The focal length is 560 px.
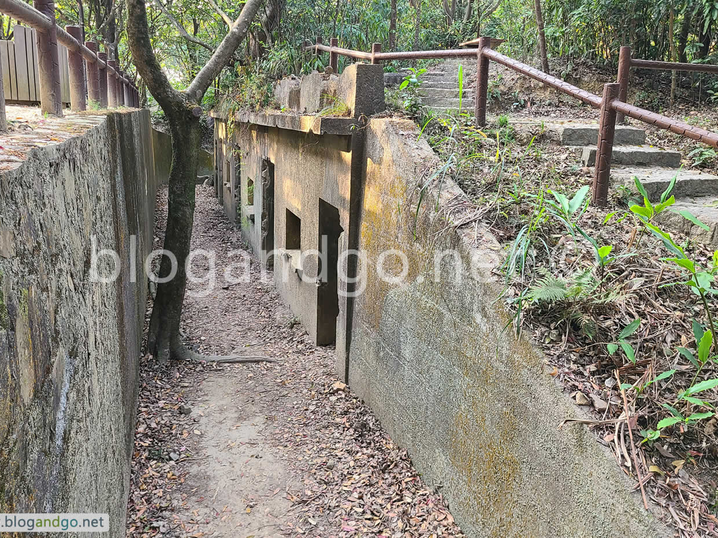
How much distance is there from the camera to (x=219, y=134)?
15786mm

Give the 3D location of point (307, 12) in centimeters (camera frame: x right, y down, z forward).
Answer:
(-90, -449, 981)

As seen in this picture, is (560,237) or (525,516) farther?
(560,237)

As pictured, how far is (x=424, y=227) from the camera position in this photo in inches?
164

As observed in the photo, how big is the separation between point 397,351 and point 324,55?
18.6 feet

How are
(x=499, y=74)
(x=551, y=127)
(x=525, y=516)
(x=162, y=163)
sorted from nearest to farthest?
1. (x=525, y=516)
2. (x=551, y=127)
3. (x=499, y=74)
4. (x=162, y=163)

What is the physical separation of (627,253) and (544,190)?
1.02 meters

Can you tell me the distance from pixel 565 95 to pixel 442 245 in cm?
548

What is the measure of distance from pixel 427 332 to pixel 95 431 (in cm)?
234

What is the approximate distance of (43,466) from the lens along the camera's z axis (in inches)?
64.7

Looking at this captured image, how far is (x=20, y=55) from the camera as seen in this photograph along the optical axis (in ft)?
18.1

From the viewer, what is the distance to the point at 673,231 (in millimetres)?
3883

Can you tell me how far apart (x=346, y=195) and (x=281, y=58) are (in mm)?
4002

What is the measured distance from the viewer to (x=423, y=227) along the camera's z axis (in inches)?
164

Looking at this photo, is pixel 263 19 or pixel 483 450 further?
pixel 263 19

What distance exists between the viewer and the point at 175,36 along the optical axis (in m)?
18.8

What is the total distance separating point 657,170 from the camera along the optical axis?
4.77m

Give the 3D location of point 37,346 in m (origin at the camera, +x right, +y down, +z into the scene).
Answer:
(-0.96, 0.23, 1.65)

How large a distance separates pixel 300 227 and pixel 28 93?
3.60 metres

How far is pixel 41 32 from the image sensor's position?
12.1ft

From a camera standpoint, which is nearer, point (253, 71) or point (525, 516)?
point (525, 516)

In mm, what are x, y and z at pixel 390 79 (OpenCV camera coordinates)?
(436, -2613, 7724)

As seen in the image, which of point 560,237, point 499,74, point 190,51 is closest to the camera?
point 560,237
